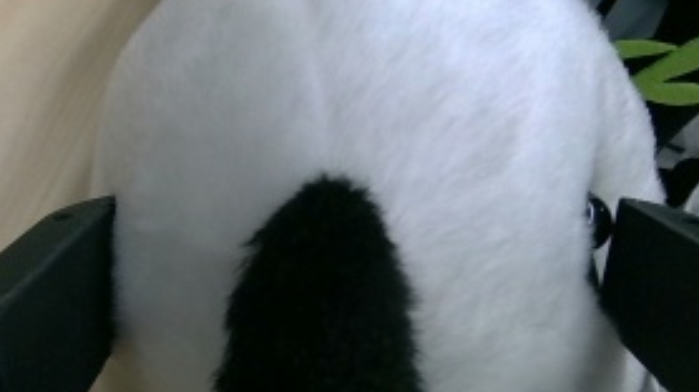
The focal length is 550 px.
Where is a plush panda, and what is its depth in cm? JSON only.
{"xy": [378, 111], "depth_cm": 8.9}
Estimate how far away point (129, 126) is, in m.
0.091
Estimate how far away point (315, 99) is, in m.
0.090
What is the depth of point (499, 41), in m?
0.094
